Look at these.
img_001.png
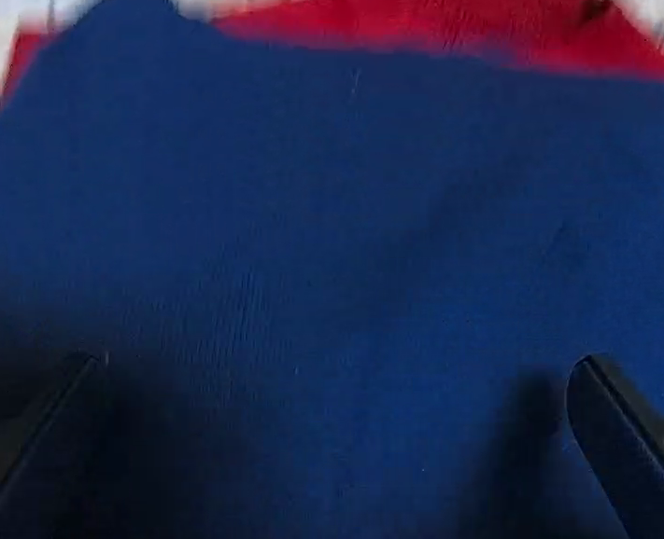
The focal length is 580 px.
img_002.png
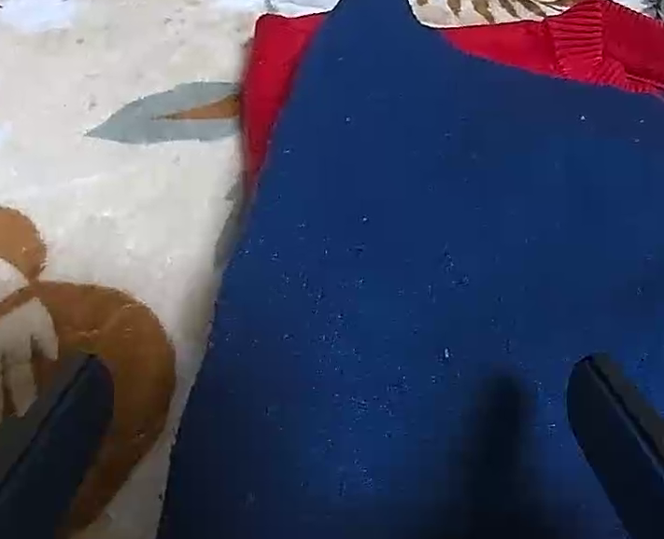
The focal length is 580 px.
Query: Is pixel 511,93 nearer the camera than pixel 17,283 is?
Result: no
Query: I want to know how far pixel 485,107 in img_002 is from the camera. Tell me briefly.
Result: Estimated at 7.8 inches.
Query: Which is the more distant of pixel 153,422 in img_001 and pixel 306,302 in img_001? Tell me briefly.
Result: That's pixel 306,302 in img_001.
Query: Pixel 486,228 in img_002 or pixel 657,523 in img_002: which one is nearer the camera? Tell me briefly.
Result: Pixel 657,523 in img_002 is nearer.
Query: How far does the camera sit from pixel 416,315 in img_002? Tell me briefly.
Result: The camera is 5.6 inches from pixel 416,315 in img_002.
